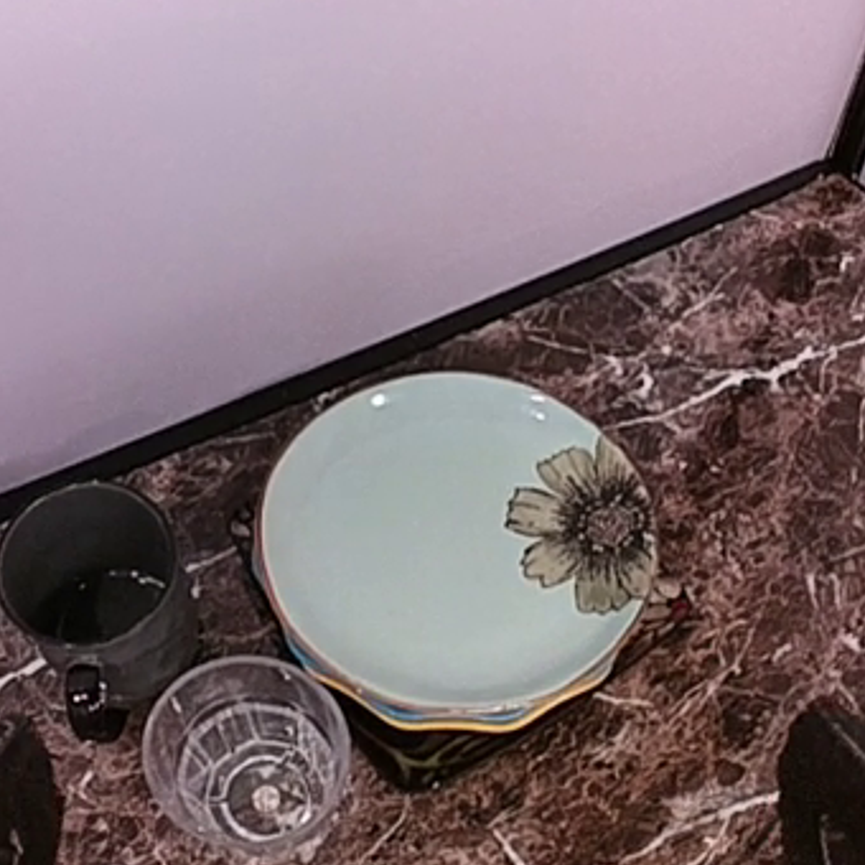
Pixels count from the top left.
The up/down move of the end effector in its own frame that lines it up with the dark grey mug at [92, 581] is 229 mm down.
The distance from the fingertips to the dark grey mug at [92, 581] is 399 mm.
